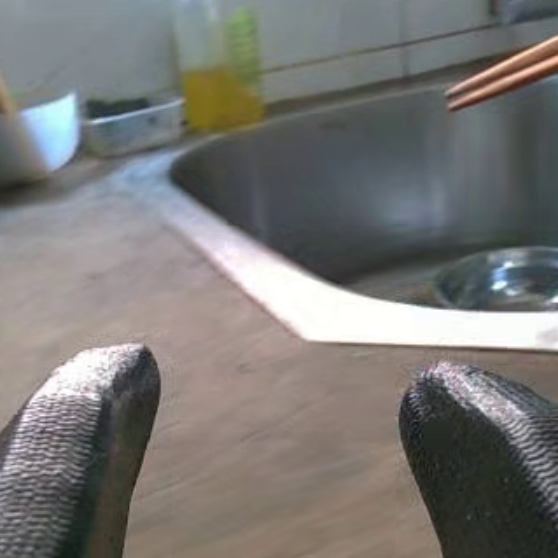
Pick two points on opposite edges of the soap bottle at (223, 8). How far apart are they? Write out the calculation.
Real size ≈ 6.4 cm
Edge pixels: (175, 14), (251, 5)
Size in the image = √((251 - 175)² + (14 - 5)²) = 77 px
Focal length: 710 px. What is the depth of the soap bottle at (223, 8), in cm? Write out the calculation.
Depth = focal length · real size / size in the image = 710 · 6.4 / 77 = 59.0 cm
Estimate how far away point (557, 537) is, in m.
0.064
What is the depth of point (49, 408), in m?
0.075
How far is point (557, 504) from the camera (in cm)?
6.6
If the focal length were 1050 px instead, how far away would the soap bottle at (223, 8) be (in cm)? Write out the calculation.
Depth = focal length · real size / size in the image = 1050 · 6.4 / 77 = 87.3 cm
